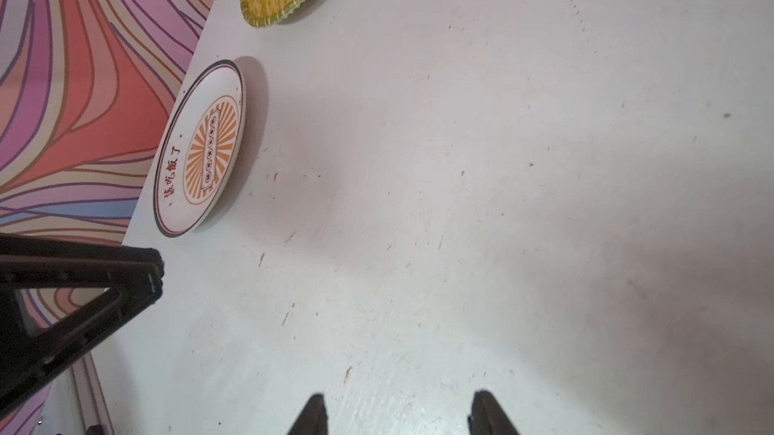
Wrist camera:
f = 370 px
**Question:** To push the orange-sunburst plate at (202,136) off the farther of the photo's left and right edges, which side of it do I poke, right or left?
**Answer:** left

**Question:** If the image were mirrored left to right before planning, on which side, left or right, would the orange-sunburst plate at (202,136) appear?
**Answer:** right

